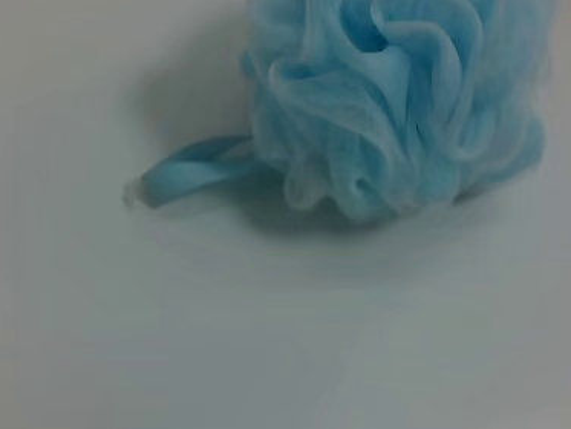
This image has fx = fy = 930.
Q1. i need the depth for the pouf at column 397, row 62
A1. ~0.353 m

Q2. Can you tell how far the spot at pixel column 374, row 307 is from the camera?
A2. ~0.401 m

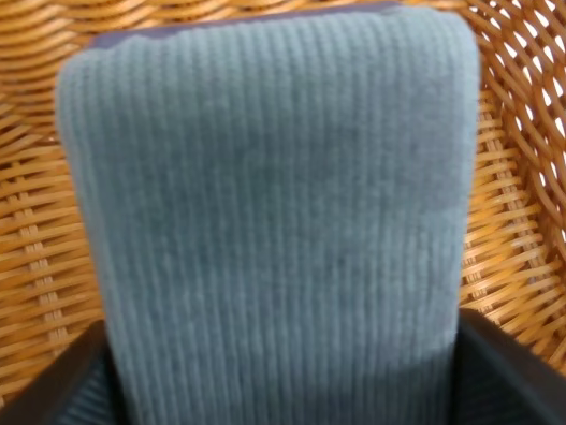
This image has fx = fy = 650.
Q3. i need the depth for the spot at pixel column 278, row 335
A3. ~0.102 m

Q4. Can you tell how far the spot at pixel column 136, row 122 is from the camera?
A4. ~0.087 m

